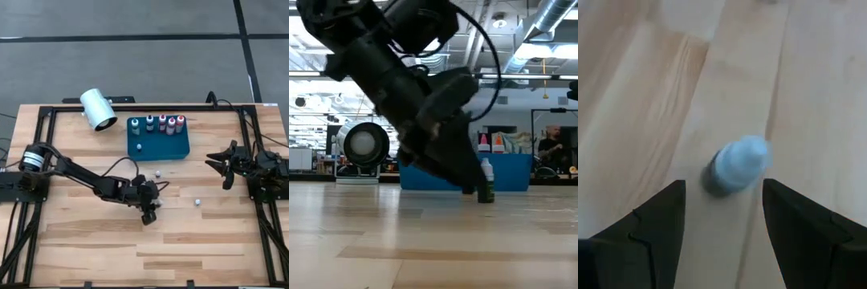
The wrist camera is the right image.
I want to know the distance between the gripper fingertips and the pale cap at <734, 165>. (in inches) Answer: 0.5 in.
